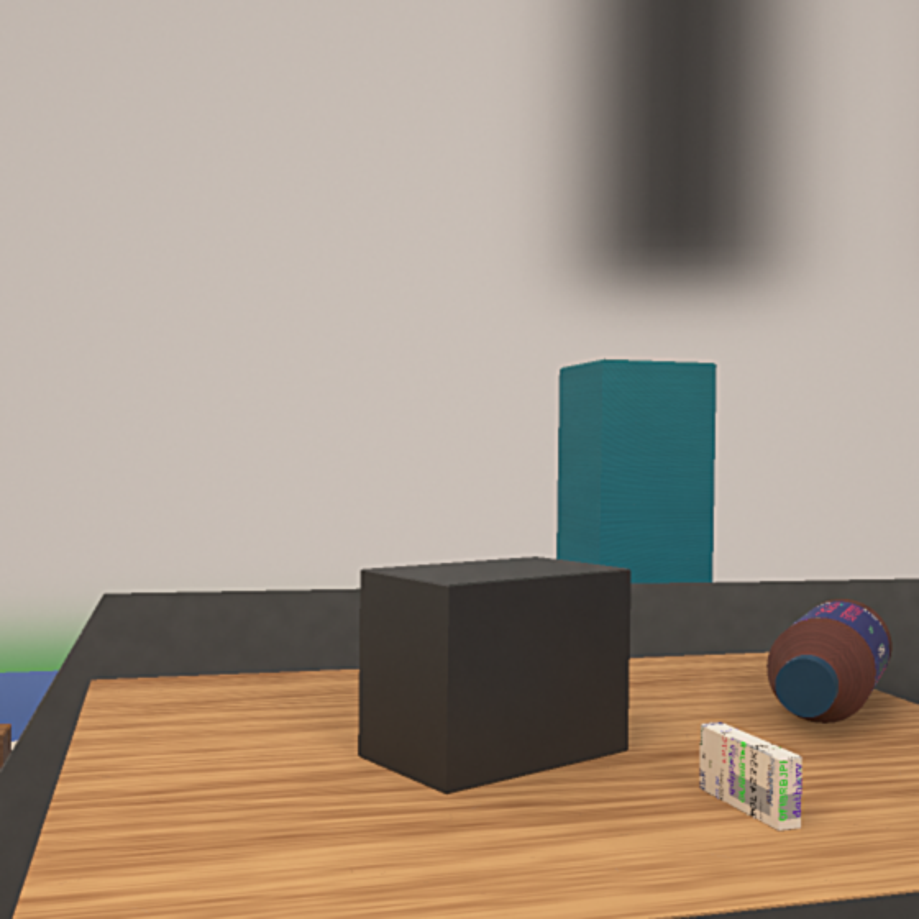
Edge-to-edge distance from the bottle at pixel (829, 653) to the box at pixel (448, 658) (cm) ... 8.5
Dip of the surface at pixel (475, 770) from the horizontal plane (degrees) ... 90
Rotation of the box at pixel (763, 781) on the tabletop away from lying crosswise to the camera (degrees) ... 69
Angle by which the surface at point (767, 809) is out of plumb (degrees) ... 0
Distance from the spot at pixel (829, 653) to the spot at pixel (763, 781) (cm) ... 15.9
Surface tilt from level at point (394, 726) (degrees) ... 90
